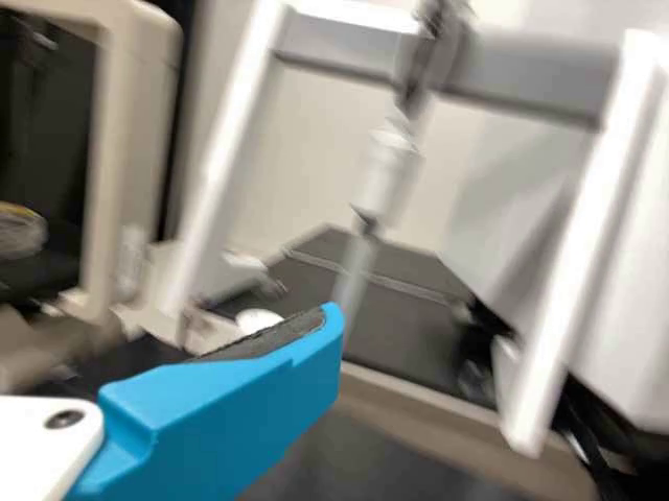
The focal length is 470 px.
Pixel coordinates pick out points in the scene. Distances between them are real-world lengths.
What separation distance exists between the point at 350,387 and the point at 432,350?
0.104 m

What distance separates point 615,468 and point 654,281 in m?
0.128

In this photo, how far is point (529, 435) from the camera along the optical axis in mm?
295

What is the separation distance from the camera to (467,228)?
1.755 ft

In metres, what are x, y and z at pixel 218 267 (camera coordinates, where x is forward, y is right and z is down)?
(0.422, -0.103, 0.016)

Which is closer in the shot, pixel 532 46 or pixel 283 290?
pixel 532 46

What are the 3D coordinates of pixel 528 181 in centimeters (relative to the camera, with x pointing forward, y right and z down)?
(41.6, 17.1, -6.0)

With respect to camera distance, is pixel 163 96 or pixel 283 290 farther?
pixel 283 290

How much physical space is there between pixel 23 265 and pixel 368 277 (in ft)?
1.287

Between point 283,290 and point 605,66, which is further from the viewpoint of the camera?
point 283,290

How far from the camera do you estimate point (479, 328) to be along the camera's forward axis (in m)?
0.527

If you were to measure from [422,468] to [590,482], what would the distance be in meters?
0.135

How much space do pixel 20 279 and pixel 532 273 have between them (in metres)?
0.392

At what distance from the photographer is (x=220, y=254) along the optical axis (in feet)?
1.360

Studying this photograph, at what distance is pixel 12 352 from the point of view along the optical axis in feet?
1.194

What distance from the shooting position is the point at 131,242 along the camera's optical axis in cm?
36.0

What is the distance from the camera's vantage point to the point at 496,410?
1.164ft

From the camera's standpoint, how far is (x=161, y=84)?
0.340 m

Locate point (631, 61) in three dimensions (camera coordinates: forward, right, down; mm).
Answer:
(295, 186, -118)

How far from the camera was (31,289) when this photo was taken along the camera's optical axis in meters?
0.353

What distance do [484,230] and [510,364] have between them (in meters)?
0.177
